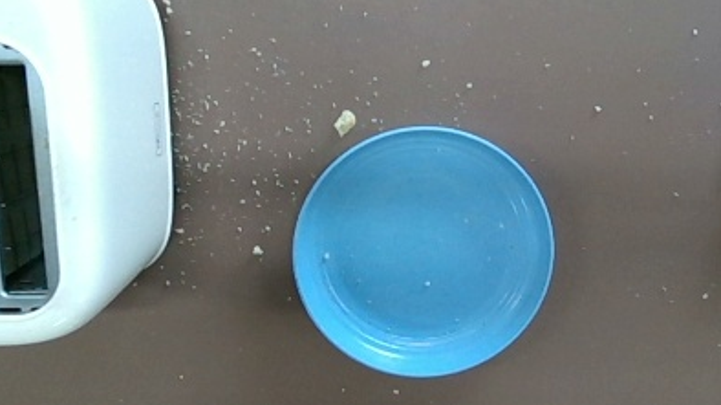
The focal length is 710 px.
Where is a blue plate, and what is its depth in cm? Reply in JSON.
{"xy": [423, 251], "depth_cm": 55.5}
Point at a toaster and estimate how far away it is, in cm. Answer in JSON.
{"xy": [81, 112], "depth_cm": 37.7}
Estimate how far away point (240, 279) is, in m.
0.562
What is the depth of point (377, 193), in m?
0.542
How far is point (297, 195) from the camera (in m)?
0.549
